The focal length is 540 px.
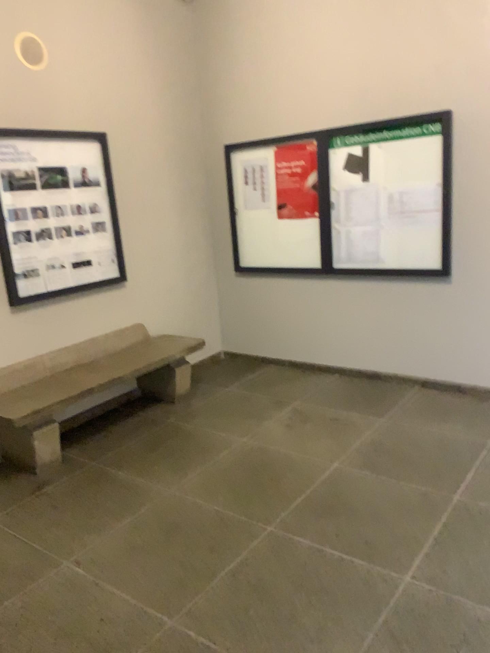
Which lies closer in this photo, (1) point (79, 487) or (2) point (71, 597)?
(2) point (71, 597)

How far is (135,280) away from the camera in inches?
176

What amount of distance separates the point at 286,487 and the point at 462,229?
218 cm

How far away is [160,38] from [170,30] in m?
0.16

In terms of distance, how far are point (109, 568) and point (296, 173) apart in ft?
10.7

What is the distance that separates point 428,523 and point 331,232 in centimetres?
246

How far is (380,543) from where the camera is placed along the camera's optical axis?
2441 mm

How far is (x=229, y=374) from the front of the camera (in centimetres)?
484

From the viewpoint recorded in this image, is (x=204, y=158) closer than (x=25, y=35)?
No

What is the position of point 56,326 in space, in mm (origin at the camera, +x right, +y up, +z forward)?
(-1353, -52, 3895)

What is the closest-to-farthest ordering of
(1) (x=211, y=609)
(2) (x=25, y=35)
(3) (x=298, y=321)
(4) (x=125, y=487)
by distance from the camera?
(1) (x=211, y=609)
(4) (x=125, y=487)
(2) (x=25, y=35)
(3) (x=298, y=321)

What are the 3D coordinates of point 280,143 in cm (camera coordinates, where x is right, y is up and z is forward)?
(31, 146, 448)

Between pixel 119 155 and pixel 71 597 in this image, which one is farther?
pixel 119 155

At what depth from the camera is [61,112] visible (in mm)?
3787

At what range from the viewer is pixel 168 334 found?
15.7 ft

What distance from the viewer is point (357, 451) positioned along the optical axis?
328 cm

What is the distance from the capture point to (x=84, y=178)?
3973mm

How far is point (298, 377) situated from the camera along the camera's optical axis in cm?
462

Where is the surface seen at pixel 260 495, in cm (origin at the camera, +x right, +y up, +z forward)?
(9, -95, 291)

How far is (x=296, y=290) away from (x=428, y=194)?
4.54ft

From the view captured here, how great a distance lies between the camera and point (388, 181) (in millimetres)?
4004

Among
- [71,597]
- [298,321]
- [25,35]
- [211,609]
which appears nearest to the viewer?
[211,609]

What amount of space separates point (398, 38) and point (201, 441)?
309 cm
